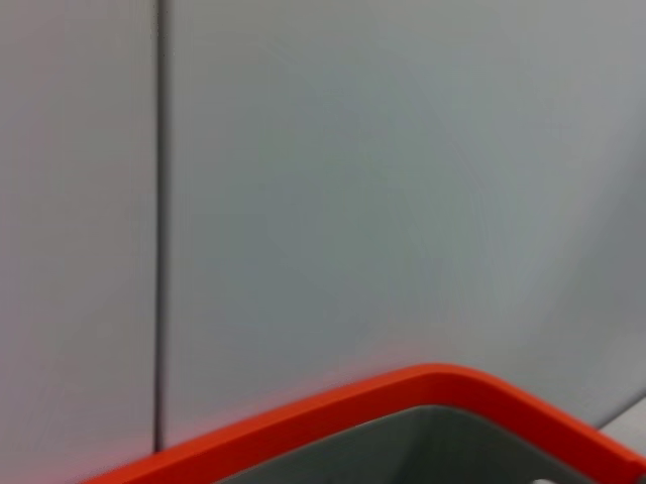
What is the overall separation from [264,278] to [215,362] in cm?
4.3

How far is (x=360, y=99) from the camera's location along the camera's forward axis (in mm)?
264

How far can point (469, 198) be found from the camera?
34.5 centimetres

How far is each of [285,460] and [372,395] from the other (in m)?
0.059

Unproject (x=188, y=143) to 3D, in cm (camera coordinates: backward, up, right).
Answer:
(-22.1, 3.7, -4.6)

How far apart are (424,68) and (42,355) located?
7.82 inches

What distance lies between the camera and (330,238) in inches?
11.24

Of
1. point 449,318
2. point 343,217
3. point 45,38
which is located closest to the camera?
point 45,38

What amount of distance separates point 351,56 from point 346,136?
3.3cm

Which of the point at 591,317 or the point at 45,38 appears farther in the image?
the point at 591,317

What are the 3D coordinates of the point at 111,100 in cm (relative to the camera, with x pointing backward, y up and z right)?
(-19.8, 4.7, -6.5)

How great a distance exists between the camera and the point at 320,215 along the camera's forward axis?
276mm

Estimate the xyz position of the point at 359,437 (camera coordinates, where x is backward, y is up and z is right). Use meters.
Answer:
(-0.337, -0.105, 0.024)

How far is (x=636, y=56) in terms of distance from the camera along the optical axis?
0.405 meters

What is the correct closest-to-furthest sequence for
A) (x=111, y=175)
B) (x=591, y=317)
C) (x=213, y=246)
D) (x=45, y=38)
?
(x=45, y=38) → (x=111, y=175) → (x=213, y=246) → (x=591, y=317)

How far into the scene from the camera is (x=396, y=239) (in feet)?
1.038

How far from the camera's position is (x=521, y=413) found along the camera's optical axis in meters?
0.338

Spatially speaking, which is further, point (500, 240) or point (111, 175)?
point (500, 240)

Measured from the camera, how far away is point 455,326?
1.274 feet

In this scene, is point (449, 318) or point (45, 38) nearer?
point (45, 38)

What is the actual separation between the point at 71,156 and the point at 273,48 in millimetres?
82

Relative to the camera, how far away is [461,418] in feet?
1.183

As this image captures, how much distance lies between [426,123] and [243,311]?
12.5 cm
